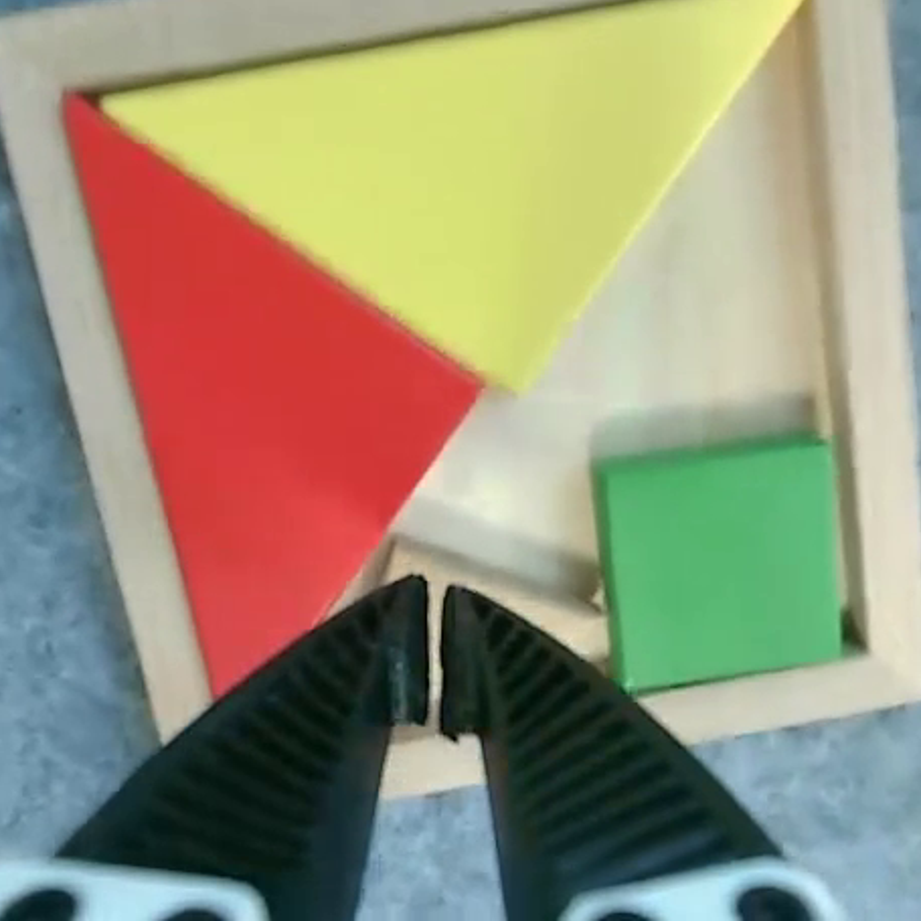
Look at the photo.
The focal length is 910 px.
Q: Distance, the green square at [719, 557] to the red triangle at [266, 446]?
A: around 6.9 centimetres
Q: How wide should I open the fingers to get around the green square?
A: around 3.6 centimetres
